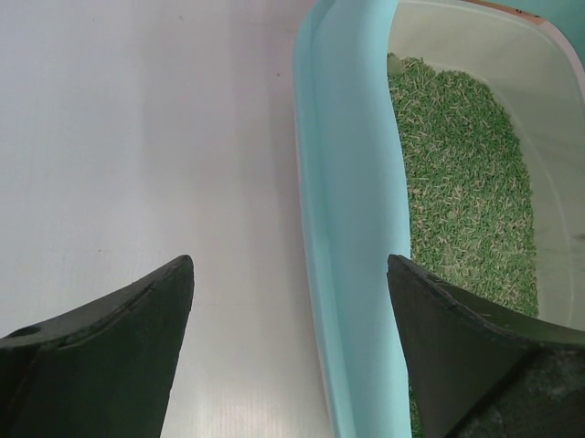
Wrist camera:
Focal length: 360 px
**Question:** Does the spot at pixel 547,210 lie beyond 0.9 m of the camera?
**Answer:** No

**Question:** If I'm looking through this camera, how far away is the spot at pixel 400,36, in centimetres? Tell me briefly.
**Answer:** The spot at pixel 400,36 lies at roughly 38.1 cm from the camera.

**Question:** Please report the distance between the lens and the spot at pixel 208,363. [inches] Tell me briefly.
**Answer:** Seen from the camera, the spot at pixel 208,363 lies at a depth of 12.2 in.

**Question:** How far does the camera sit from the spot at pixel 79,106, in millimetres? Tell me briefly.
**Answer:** The range from the camera to the spot at pixel 79,106 is 312 mm.

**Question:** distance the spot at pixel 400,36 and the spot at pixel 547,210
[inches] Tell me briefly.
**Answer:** Between the spot at pixel 400,36 and the spot at pixel 547,210, the distance is 10.5 in.

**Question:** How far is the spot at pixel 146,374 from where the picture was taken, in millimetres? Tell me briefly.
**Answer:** The spot at pixel 146,374 is at a depth of 101 mm.

